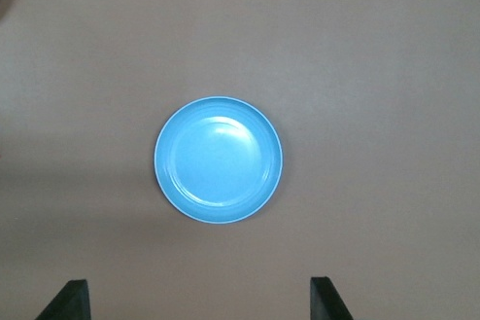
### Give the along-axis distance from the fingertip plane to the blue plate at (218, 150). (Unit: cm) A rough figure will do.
44

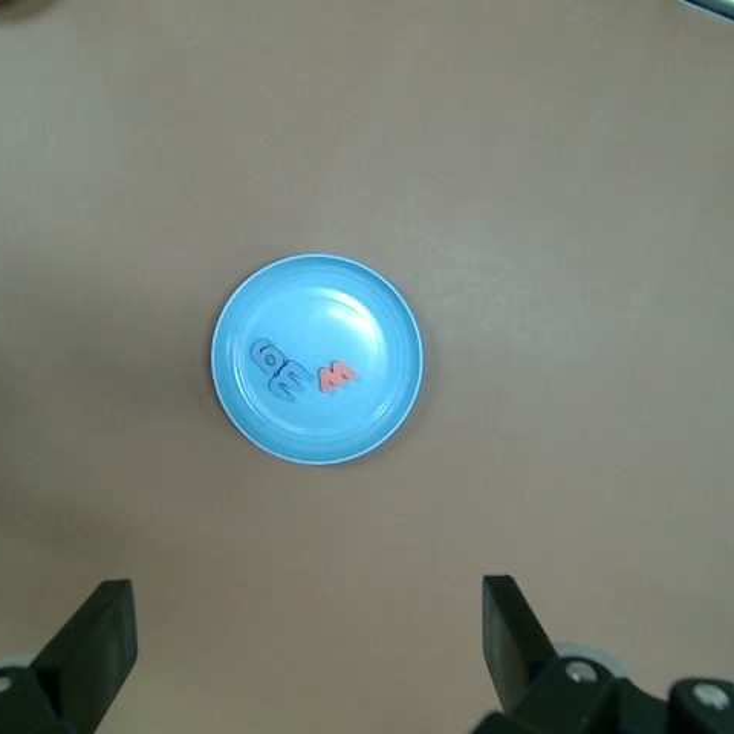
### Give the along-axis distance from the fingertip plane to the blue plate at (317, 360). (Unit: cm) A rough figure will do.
41

